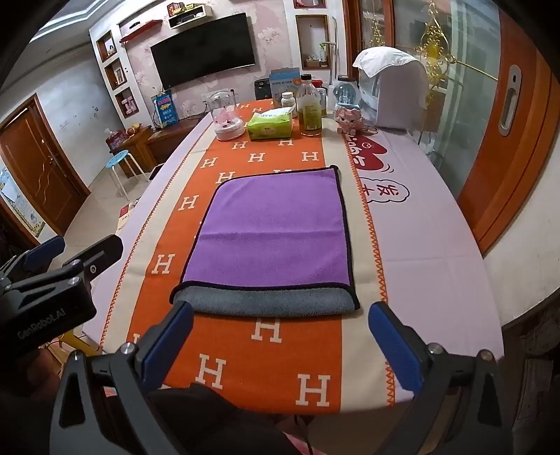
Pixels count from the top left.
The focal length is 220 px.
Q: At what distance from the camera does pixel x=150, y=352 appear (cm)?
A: It's about 6.7 centimeters away.
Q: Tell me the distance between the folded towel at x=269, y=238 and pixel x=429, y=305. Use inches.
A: The distance is about 12.0 inches.
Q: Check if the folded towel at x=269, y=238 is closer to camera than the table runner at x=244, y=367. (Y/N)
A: N.
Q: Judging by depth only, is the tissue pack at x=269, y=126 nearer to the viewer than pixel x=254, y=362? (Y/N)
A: N.
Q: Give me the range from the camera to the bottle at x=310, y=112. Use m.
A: Its depth is about 0.545 meters.
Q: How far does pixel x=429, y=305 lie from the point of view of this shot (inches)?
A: About 10.8 inches from the camera.
